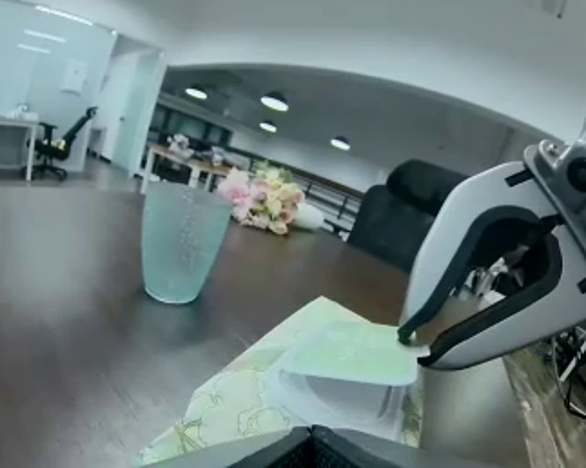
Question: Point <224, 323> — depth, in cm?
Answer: About 23.3 centimeters

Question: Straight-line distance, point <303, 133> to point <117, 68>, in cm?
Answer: About 367.6 centimeters

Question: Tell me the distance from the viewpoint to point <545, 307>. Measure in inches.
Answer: About 3.8 inches

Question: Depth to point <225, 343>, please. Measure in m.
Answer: About 0.206 meters

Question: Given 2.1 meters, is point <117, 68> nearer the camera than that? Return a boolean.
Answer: False

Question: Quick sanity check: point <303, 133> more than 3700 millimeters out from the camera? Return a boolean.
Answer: True

